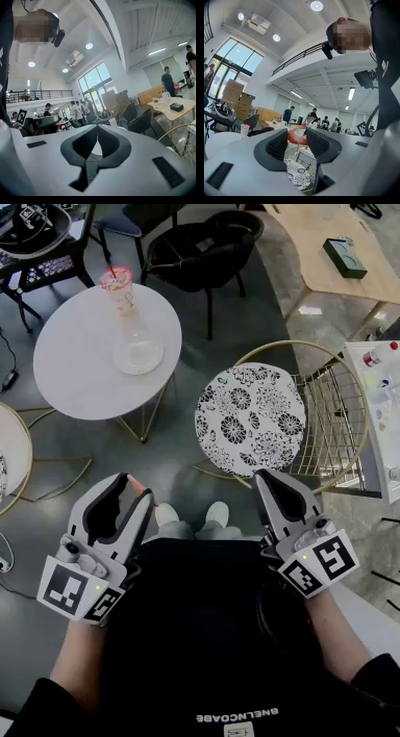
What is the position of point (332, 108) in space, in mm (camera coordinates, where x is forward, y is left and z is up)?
(5284, -2955, -1040)

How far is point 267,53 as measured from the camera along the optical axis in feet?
11.070

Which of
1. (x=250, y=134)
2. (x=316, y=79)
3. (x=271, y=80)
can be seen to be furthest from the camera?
(x=271, y=80)

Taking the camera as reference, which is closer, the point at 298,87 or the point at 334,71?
the point at 334,71

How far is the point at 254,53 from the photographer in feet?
9.273

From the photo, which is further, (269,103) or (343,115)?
(343,115)

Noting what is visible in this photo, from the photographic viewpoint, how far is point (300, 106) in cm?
641.7

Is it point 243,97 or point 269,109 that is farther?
point 269,109

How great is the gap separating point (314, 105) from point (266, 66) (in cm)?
537.1

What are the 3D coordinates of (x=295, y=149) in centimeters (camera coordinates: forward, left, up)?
(165.4, 19.7, -188.1)

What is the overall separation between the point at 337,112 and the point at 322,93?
3.085 metres

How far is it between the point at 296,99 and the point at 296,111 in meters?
1.350

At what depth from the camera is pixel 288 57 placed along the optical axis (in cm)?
343.1

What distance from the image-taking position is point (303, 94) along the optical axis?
391.2 centimetres

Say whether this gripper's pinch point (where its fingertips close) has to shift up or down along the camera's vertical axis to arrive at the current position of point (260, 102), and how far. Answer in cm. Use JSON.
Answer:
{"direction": "down", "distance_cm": 21.3}

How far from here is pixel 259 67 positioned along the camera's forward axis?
313.0cm

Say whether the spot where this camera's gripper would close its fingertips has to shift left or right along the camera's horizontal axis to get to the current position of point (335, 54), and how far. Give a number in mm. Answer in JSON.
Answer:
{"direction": "right", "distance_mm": 751}

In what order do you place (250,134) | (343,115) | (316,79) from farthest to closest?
(343,115) > (316,79) > (250,134)

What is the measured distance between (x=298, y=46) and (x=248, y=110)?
4522mm

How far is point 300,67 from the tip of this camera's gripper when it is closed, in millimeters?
1771

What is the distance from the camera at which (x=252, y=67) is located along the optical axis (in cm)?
292.0

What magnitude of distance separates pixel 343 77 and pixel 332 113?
4310 millimetres

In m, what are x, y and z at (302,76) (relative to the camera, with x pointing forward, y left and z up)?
(2.379, -0.034, 0.905)

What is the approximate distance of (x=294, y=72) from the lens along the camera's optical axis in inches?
74.07

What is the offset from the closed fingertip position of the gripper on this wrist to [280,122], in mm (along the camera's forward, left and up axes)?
(3945, 1640, -1838)

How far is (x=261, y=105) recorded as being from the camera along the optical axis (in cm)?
339.1

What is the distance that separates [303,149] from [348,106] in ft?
12.928
